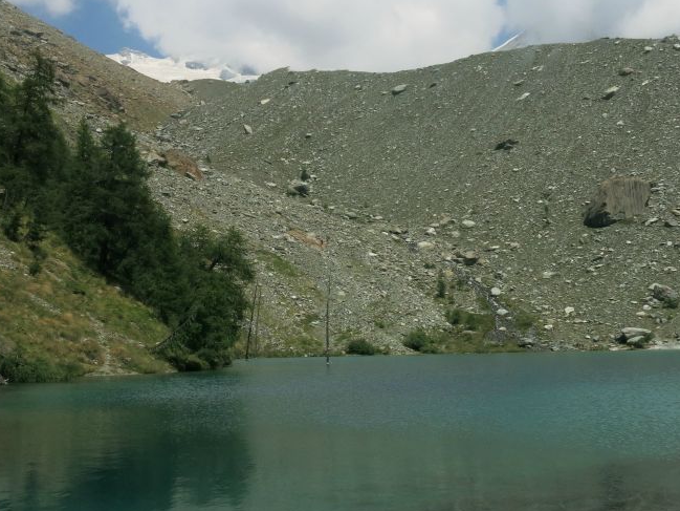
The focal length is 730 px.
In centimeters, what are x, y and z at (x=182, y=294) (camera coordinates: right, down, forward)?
(-1422, 350, 6523)

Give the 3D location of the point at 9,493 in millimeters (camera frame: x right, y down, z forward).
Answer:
(-8384, 6043, 18180)

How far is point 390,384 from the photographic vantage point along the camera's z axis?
4855 cm

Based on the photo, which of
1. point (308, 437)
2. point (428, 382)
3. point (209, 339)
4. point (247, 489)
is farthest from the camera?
point (209, 339)

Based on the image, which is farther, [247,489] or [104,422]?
[104,422]

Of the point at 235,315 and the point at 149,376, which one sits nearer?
the point at 149,376

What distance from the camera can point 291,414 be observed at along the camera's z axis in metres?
34.2

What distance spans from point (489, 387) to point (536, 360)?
25669 mm

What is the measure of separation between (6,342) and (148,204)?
25817 millimetres

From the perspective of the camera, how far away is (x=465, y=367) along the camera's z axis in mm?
61148

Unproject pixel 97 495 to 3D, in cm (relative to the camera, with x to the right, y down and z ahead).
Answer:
(-611, 605, 1821)

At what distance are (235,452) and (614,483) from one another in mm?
11862

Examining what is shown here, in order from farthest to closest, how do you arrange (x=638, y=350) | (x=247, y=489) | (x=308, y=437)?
(x=638, y=350), (x=308, y=437), (x=247, y=489)

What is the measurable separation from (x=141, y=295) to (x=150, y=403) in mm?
29235

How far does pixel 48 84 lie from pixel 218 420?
51671 millimetres

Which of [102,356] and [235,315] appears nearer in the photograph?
[102,356]

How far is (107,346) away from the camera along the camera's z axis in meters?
56.5

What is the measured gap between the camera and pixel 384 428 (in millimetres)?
29919

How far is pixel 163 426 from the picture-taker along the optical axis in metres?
30.1

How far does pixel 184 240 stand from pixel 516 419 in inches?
1988

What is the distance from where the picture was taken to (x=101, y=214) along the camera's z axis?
67345 millimetres

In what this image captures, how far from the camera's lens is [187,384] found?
1906 inches

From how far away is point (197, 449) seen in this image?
2523cm
